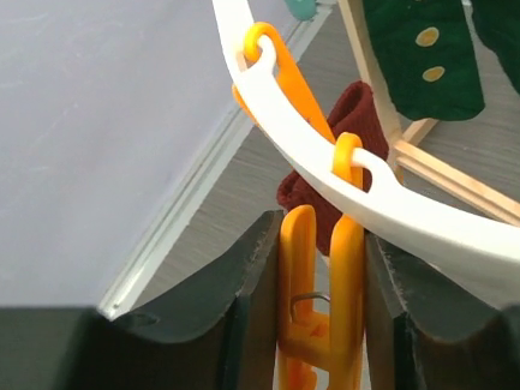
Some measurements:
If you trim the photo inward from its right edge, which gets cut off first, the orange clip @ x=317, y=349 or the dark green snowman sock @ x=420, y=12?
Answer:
The dark green snowman sock
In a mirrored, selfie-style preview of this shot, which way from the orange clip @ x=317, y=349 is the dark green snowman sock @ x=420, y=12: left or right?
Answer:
Left
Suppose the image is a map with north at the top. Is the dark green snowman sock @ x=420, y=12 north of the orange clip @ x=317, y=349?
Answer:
Yes
